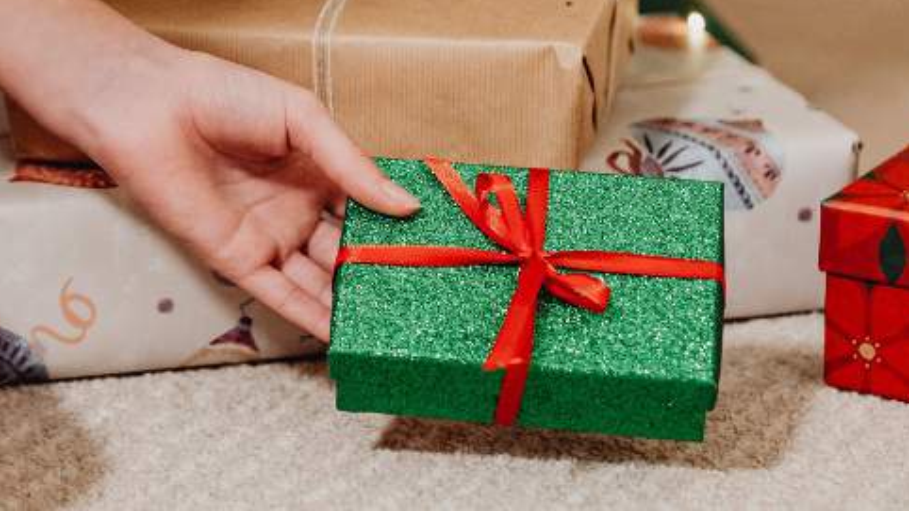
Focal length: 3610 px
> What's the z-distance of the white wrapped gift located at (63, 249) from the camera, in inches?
68.6 inches.
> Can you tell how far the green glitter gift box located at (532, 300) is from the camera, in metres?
1.609 metres.
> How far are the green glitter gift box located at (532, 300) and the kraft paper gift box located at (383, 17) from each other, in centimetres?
20.2 centimetres.
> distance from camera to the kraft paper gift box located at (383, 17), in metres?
1.758 metres.
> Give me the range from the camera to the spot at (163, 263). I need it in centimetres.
174.4 centimetres.
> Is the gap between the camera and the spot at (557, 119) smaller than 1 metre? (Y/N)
N.
